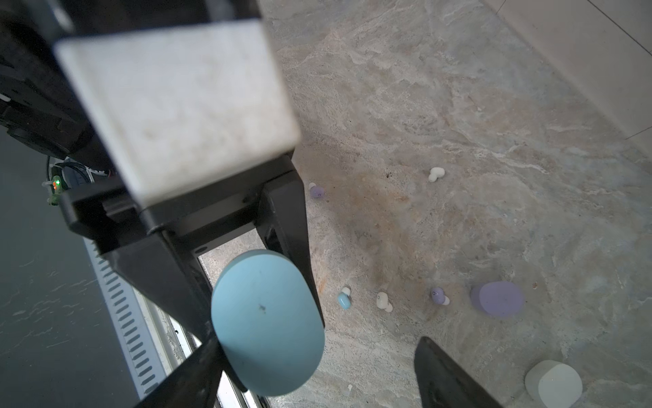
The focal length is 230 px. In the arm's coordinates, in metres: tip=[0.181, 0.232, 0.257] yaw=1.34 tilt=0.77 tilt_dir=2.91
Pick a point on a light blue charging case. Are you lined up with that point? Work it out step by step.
Light blue charging case: at (268, 321)
Going straight down, the gripper lands at: (311, 349)
Gap right in the image ≈ -0.017 m
Gap up in the image ≈ 0.010 m
Image right, in the arm's axes = (cos(yaw), sin(yaw)) = (cos(1.34), sin(1.34)) = (0.229, 0.973)
Image up, in the arm's axes = (-sin(yaw), cos(yaw)) = (-0.973, 0.229)
Move = gap right · image right + gap up · image up = -0.017 · (0.229, 0.973) + 0.010 · (-0.973, 0.229) = (-0.014, -0.014) m
Goal = tip + move = (0.181, 0.232) + (-0.014, -0.014) = (0.167, 0.218) m
Length of the move = √((-0.014)² + (-0.014)²) = 0.01980 m
Lined up (within 0.02 m)? 0.01980 < 0.02, so yes
